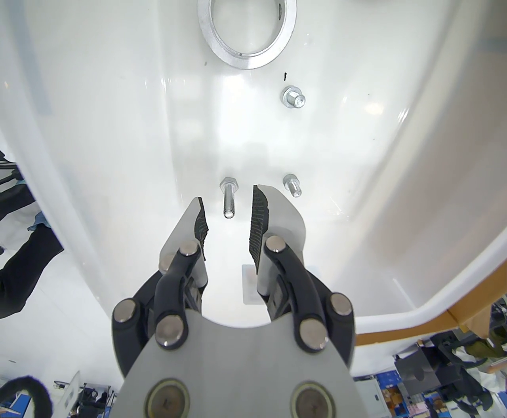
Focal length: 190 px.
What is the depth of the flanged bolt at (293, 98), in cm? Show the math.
Physical size ≈ 1.4 cm
Opposite edges: (293, 86), (293, 108)
Size in the image = 108 - 86 = 22 px
Distance from the camera = focal length × physical size / size in the image = 190 × 1.4 / 22 = 12.1 cm
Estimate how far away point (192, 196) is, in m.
0.167
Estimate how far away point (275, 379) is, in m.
0.048
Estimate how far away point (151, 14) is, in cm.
9.6
